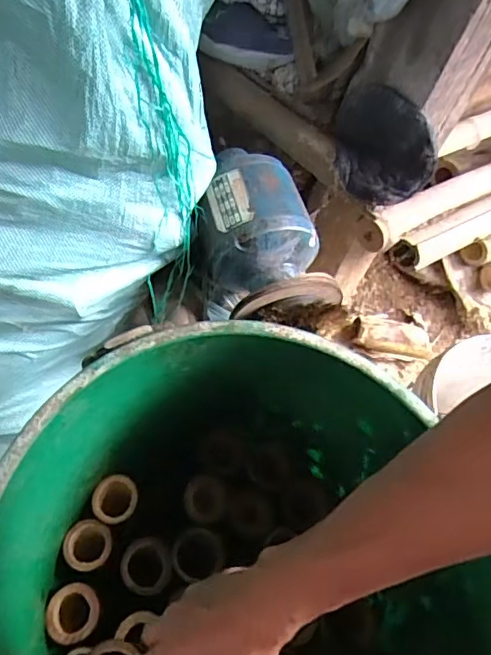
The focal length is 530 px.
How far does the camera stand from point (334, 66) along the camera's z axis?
2.346ft

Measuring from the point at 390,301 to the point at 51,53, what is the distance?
3.307 ft

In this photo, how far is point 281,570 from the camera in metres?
0.382

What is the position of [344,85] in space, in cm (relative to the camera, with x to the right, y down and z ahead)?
(15.2, -37.2, 79.5)

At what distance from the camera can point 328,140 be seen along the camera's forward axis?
77.0 cm

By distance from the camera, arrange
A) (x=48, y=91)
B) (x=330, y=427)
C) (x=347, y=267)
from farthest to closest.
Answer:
(x=347, y=267) → (x=330, y=427) → (x=48, y=91)

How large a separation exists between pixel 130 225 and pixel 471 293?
2.971ft

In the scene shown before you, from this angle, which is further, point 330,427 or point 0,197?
point 330,427

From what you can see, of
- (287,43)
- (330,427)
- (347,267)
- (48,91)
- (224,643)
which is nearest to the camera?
(224,643)

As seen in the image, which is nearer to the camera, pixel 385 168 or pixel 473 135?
pixel 385 168

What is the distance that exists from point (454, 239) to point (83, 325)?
1.967 feet

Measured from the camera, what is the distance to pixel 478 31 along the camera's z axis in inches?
24.02

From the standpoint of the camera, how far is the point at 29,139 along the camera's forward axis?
0.500 m

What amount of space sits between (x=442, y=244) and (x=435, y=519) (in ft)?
2.039

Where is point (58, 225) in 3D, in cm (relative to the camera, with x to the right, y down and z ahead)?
(-21.8, -11.9, 59.5)

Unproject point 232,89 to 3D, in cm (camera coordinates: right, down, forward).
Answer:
(-2.0, -37.1, 79.3)

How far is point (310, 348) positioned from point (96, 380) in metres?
0.218

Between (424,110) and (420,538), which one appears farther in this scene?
(424,110)

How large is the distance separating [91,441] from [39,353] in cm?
18.0

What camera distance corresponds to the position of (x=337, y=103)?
83.1 cm

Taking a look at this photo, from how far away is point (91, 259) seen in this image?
62.8cm

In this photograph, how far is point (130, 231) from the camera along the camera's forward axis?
0.621 m

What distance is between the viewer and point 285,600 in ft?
1.238
